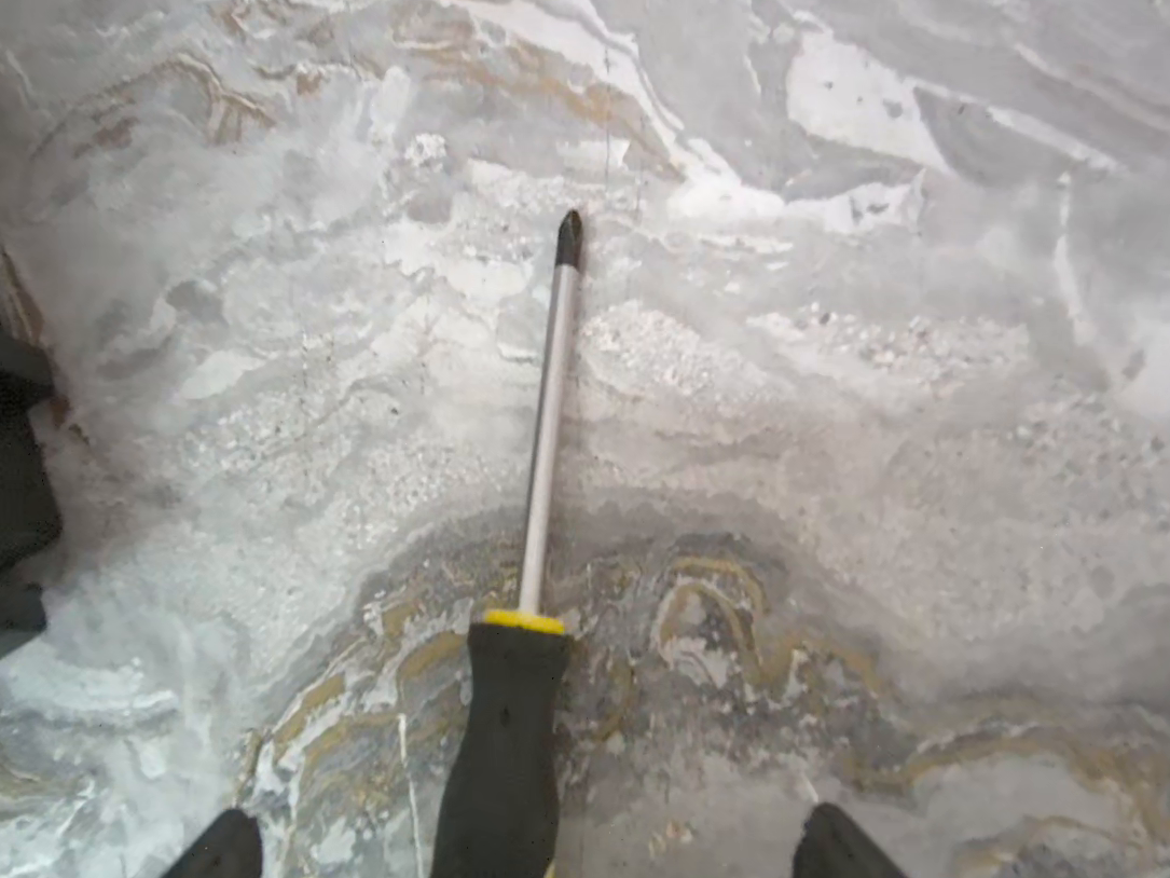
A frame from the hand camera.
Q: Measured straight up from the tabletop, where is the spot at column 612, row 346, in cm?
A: 0.0
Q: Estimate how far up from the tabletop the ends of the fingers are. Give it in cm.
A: 3.3
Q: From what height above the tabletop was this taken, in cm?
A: 13.5
